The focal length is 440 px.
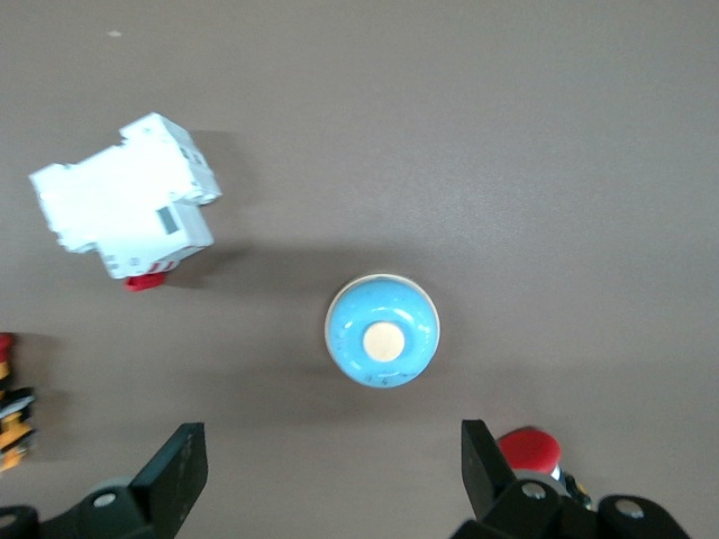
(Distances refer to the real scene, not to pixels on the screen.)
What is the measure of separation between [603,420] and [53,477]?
13.23 inches

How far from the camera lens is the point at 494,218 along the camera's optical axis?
249mm

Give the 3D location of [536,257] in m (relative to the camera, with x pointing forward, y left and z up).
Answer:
(0.250, -0.100, 0.008)

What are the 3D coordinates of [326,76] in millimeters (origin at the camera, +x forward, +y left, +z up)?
(244, 20, 110)

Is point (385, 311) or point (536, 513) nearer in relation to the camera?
point (536, 513)

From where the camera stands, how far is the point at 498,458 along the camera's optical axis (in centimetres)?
12.0

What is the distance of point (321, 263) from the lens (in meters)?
0.253

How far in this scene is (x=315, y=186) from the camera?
249 millimetres

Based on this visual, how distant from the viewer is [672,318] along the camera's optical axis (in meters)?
0.251

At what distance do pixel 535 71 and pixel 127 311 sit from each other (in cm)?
27.3

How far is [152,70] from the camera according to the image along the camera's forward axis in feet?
0.804

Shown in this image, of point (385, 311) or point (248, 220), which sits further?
point (248, 220)

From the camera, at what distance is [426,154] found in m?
0.246

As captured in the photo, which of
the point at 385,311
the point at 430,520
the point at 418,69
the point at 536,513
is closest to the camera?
the point at 536,513

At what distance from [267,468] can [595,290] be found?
8.73 inches

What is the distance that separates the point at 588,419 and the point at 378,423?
12.5 centimetres

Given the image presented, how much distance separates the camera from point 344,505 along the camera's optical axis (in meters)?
0.264

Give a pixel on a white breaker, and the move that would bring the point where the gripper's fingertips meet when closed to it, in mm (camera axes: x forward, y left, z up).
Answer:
(124, 211), offset (54, 109, 90)
